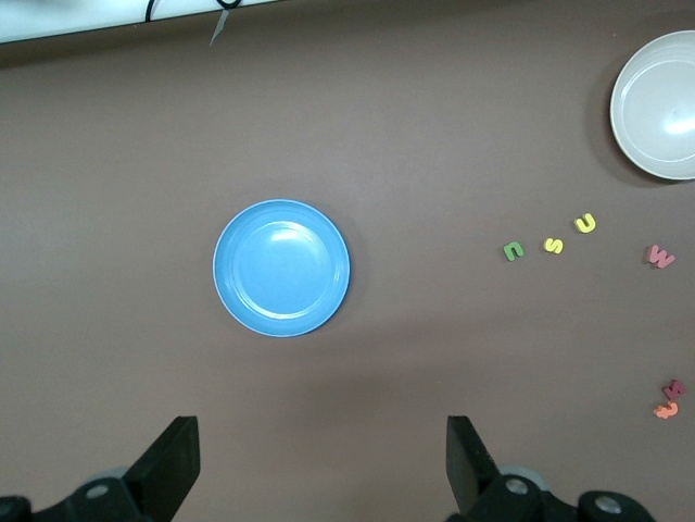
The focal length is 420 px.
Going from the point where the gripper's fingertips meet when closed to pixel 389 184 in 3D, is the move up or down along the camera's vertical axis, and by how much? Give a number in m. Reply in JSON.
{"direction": "up", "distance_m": 0.181}

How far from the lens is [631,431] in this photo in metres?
0.618

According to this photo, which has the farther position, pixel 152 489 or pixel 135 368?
pixel 135 368

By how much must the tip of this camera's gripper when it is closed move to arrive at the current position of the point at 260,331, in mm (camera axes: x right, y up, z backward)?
(-123, -33, -452)

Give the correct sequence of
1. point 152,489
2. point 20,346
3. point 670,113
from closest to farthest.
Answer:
point 152,489 → point 670,113 → point 20,346

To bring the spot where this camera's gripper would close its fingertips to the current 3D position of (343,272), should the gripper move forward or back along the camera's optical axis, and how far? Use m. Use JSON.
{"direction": "forward", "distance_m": 0.441}

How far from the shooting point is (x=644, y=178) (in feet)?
1.957

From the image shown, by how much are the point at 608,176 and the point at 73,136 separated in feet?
2.603

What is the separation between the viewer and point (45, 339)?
2.139ft

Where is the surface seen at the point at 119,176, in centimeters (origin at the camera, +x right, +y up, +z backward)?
(-34.9, 13.4, -63.1)

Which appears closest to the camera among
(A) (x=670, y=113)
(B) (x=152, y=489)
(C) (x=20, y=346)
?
(B) (x=152, y=489)

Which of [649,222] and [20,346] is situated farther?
[20,346]

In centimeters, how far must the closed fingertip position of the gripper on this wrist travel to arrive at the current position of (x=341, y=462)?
53.3

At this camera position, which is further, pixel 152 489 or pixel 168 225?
pixel 168 225

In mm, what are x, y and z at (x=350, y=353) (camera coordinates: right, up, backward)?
(-1, -132, -631)

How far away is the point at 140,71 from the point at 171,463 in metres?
0.658

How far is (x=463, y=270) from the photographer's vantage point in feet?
2.023

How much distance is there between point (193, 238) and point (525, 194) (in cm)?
49.3

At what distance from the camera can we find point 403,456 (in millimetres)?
636

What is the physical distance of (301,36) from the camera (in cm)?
60.7

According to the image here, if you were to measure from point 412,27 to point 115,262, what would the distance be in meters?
0.561

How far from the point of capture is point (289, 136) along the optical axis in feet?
2.023

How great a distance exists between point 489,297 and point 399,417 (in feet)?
0.734

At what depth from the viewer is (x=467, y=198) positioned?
610 mm

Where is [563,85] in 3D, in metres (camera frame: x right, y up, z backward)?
(0.302, 0.256, -0.593)

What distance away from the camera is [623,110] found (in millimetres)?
582

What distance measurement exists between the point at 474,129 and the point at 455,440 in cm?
55.0
